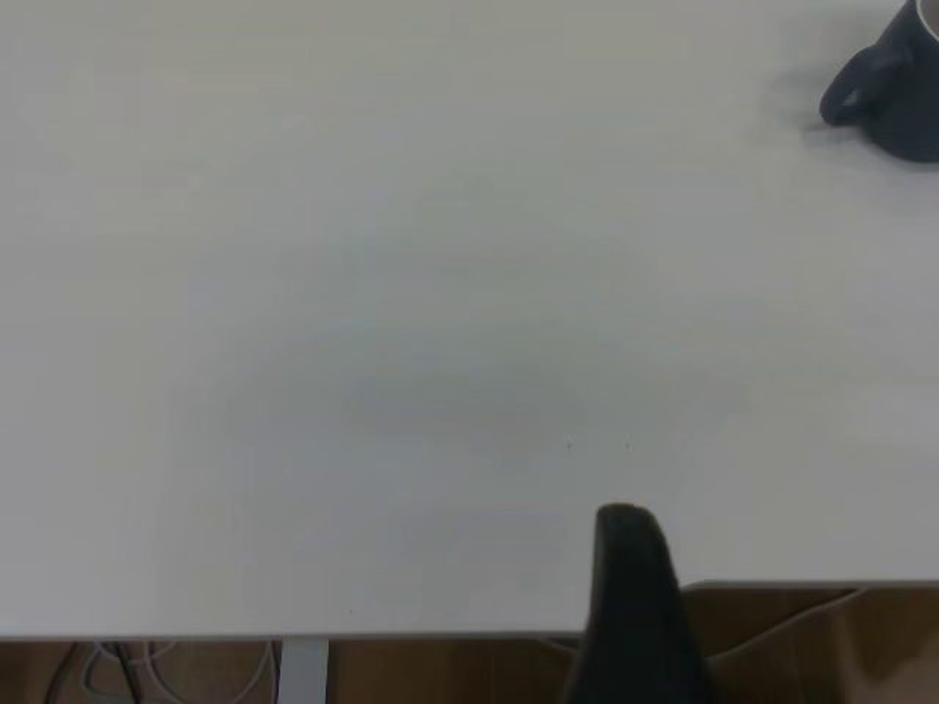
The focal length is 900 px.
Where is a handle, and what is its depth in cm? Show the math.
Pixel: (866, 74)
Endpoints: (825, 121), (890, 47)
Size in pixels = sqrt((890 - 825)^2 + (121 - 47)^2) = 98 px
True size: about 5.8 cm
Distance from the camera = focal length * true size / size in pixels = 900 * 5.8 / 98 = 53.3 cm
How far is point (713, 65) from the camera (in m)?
0.620
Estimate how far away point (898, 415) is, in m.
0.511
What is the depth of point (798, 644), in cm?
137.5
